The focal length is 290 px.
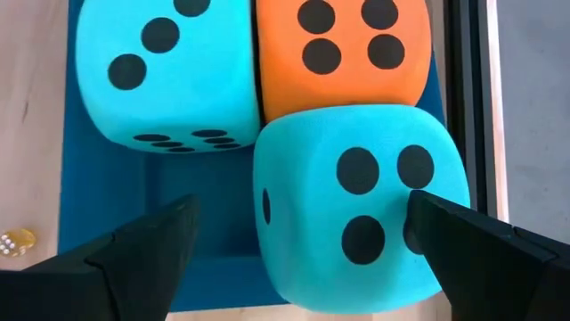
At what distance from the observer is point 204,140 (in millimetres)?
153

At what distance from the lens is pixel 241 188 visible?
0.197 metres

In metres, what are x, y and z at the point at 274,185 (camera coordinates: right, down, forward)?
(-0.004, 0.011, 0.118)

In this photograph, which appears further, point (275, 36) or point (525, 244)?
point (275, 36)

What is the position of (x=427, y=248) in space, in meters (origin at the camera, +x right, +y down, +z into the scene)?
(0.048, 0.030, 0.096)

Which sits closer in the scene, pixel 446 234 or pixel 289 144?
pixel 446 234

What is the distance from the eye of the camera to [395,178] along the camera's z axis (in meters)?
0.115

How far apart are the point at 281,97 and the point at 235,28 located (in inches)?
1.41

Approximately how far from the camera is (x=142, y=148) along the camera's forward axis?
6.33 inches

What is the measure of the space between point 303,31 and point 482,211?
0.161 meters

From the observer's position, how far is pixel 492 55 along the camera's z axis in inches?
7.96

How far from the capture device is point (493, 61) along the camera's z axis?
0.202m

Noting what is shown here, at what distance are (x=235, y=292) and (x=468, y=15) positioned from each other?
0.774 feet

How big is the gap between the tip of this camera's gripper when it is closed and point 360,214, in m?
0.019

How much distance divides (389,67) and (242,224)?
130 mm

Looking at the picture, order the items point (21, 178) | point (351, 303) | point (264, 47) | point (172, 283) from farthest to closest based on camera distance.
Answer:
point (21, 178)
point (264, 47)
point (351, 303)
point (172, 283)

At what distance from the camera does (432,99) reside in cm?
14.6

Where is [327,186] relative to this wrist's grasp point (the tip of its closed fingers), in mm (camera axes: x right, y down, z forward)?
(6, -8, 2)

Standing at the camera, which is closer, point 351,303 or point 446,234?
point 446,234

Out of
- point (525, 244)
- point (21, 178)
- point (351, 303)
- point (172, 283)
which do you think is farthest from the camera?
point (21, 178)

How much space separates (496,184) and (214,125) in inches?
7.33

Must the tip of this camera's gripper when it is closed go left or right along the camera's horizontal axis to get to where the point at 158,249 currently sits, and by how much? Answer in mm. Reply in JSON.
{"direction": "left", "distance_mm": 44}

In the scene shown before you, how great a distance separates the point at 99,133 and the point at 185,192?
0.064 m

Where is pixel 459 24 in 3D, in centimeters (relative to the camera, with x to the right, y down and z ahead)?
(12.6, -9.6, 20.6)

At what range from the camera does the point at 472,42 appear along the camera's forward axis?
203mm

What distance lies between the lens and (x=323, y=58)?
125 millimetres

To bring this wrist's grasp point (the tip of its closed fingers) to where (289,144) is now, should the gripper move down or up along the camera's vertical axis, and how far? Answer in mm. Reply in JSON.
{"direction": "up", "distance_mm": 24}
